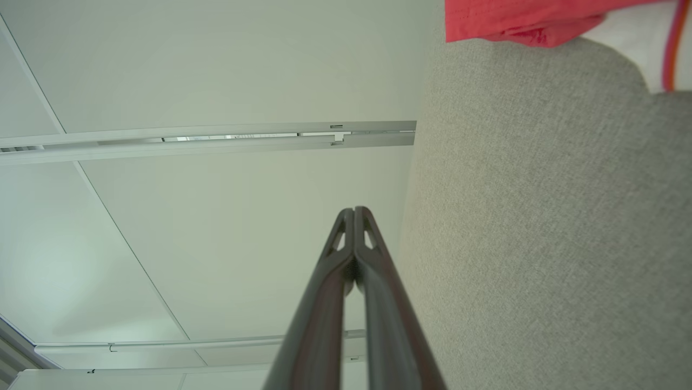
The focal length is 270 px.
Prompt: depth check: pixel 496,59 beyond the garment @ 519,22?
Response: yes

Prompt: How far off is the garment @ 519,22 from pixel 432,255? Answer in a sentence.
Response: The real-world distance between pixel 432,255 and the garment @ 519,22 is approximately 10.6 in.

Prompt: How much more depth does pixel 220,239 have than pixel 467,210? Answer in a sentence.
Response: Pixel 220,239 is farther from the camera than pixel 467,210 by 23.0 in.

